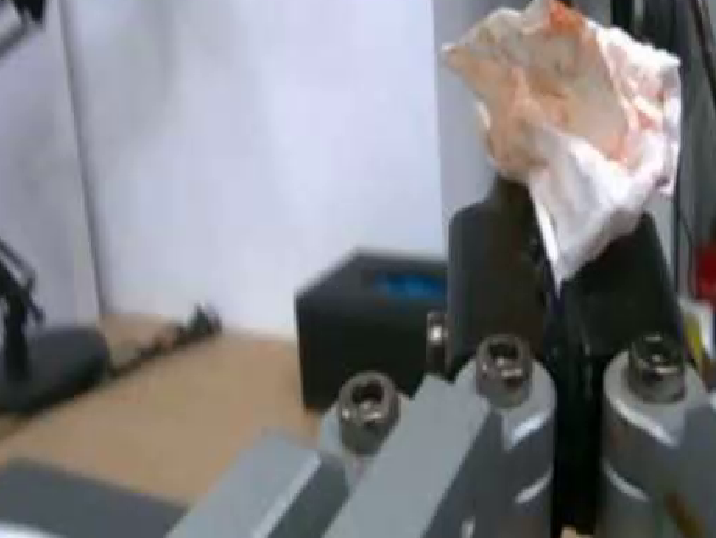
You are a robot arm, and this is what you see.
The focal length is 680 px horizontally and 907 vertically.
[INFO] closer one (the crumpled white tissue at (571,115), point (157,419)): The crumpled white tissue at (571,115).
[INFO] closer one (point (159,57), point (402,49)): Point (402,49).
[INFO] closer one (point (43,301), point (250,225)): Point (250,225).
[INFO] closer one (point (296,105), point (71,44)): Point (296,105).
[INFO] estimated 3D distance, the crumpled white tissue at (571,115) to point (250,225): 794 mm.
